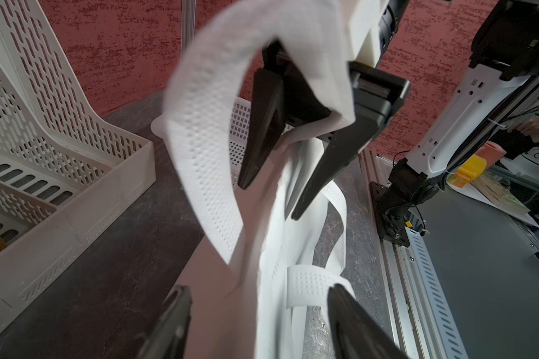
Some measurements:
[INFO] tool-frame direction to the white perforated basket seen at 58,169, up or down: Down
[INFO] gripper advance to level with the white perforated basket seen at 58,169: 0.250m
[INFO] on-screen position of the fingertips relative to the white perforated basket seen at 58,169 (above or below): Below
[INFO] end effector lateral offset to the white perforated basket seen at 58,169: Left: 0.332m
